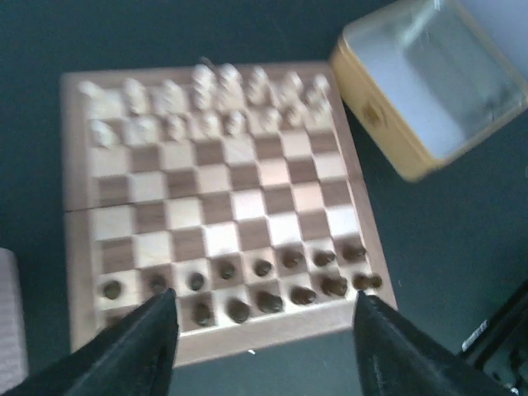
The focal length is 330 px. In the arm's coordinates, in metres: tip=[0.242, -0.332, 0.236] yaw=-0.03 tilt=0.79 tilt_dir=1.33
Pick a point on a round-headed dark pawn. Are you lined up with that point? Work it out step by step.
Round-headed dark pawn: pixel (237, 308)
Spot straight below the gripper: (222, 310)
Error right in the image ≈ 0.013 m
Error up in the image ≈ 0.001 m
Image right, in the arm's axes = (cos(yaw), sin(yaw)) = (cos(-0.03), sin(-0.03)) = (1.000, -0.030)
Image up, in the arm's axes = (-sin(yaw), cos(yaw)) = (0.030, 1.000)
Move = error right × image right + error up × image up = 0.013 × (1.000, -0.030) + 0.001 × (0.030, 1.000) = (0.013, 0.001) m
New position = tip + move = (0.242, -0.332) + (0.013, 0.001) = (0.255, -0.331) m
Length of the move = √(0.013² + 0.001²) = 0.013 m
Lined up (within 0.02 m)? 0.013 < 0.02, so yes
